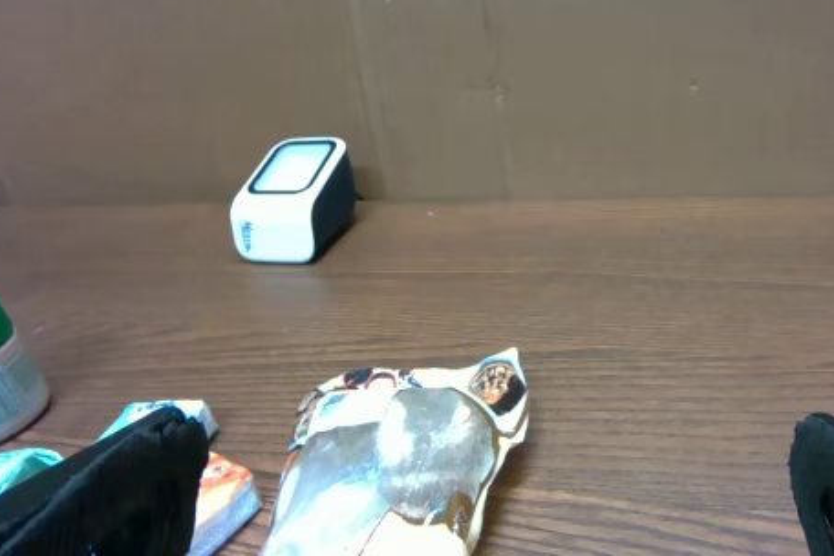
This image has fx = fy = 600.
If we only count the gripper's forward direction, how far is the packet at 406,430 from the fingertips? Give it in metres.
~0.159 metres.
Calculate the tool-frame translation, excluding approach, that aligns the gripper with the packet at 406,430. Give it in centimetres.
5.3 centimetres to the left; 15.0 centimetres down.
